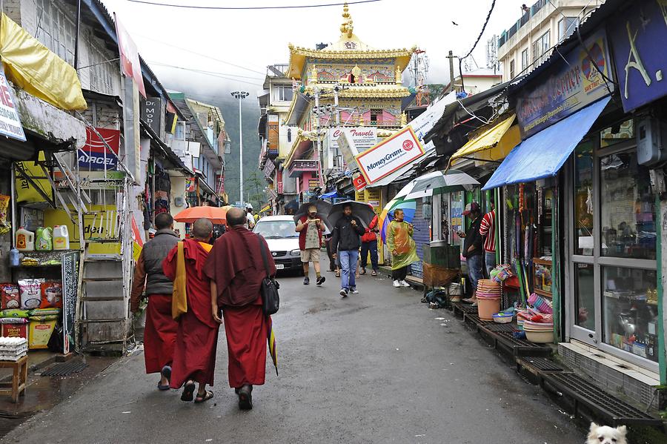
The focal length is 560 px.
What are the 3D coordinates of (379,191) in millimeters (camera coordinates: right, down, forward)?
(1698, -1132, 20984)

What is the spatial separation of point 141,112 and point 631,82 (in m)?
15.9

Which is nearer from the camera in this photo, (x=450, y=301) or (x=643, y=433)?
(x=643, y=433)

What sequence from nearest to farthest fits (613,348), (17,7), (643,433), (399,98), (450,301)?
(643,433) → (613,348) → (17,7) → (450,301) → (399,98)

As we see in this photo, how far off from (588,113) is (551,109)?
1066 millimetres

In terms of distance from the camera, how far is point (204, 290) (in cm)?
543

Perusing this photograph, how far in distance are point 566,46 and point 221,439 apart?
4.66 m

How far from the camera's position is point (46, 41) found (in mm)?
9906

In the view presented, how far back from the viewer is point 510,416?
189 inches

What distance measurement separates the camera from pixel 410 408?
5.01 meters

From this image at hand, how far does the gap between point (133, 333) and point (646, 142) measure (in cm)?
684

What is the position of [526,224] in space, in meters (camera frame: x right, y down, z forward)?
(2.73, 0.04, 7.95)

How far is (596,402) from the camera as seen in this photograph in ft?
14.6

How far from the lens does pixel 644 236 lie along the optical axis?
4844 mm

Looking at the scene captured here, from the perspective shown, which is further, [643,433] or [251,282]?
[251,282]

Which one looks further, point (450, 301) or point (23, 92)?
point (450, 301)

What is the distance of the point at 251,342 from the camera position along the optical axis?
5.30m

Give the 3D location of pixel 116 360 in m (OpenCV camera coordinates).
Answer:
(-2.79, 1.78, 7.24)

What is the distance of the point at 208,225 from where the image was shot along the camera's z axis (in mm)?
5656

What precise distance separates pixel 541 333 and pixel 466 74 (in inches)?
1497

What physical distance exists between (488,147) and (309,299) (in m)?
6.08

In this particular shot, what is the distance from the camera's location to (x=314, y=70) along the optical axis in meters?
36.7

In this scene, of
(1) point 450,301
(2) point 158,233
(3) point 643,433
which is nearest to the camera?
(3) point 643,433
